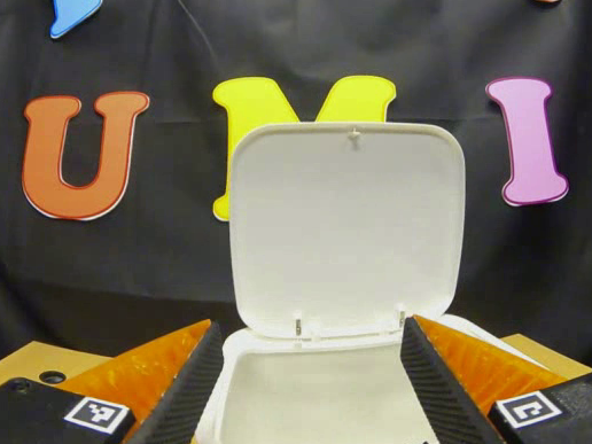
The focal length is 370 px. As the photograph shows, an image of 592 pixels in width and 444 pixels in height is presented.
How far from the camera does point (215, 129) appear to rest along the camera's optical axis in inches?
24.13

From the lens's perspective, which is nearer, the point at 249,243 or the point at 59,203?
the point at 249,243

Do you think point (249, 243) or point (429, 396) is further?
point (249, 243)

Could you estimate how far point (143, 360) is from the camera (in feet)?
0.363

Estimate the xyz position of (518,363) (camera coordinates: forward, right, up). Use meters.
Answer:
(0.099, 0.072, -0.057)

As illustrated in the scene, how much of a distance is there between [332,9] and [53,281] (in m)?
0.831

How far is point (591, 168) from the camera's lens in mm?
583

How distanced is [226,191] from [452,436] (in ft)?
1.902

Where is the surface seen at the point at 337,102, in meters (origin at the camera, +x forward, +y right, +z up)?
(0.611, 0.073, 0.238)

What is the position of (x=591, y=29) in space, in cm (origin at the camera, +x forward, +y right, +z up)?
(53.2, 70.1, 48.3)

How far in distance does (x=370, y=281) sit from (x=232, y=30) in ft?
1.939

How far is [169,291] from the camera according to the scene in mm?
624

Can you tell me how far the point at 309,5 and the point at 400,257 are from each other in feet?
1.997

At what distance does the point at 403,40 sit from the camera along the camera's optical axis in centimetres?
60.9

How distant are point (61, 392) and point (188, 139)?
595mm

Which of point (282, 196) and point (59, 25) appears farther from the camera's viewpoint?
point (59, 25)

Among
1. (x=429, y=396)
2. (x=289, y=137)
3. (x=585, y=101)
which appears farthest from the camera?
(x=585, y=101)

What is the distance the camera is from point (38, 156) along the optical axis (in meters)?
0.594

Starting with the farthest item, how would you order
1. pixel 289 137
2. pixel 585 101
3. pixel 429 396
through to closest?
pixel 585 101 > pixel 289 137 > pixel 429 396

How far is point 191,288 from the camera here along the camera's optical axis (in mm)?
626

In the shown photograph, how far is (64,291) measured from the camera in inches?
24.19

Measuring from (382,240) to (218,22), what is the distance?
23.42 inches

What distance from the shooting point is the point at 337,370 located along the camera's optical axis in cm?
28.4
